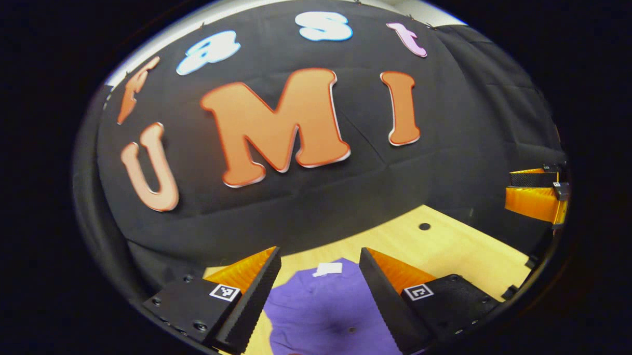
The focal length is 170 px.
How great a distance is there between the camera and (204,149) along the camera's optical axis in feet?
1.35

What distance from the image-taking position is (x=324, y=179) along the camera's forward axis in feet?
1.60

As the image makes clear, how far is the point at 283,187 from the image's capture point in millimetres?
487

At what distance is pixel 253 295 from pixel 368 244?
566mm

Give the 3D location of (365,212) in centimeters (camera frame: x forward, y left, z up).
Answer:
(55.9, -17.7, -14.1)

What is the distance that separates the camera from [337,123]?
44.4 centimetres

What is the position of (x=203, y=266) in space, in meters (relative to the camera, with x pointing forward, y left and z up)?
(0.538, 0.532, -0.465)

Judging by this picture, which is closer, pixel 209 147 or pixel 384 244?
pixel 209 147

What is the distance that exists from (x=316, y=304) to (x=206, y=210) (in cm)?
48.6

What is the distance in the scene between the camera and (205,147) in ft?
1.34

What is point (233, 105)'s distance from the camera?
0.39m

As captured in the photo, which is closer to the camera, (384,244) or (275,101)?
(275,101)

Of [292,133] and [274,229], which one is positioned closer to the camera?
[292,133]

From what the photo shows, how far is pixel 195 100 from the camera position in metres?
0.36

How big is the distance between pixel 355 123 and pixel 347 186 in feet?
0.72

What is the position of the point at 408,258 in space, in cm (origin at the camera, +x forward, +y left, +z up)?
(41.3, -29.9, -29.1)

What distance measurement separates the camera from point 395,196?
558 mm

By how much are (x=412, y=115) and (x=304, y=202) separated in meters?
0.49

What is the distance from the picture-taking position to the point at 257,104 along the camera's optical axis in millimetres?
394

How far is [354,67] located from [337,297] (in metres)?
0.78

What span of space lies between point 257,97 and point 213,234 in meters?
0.55
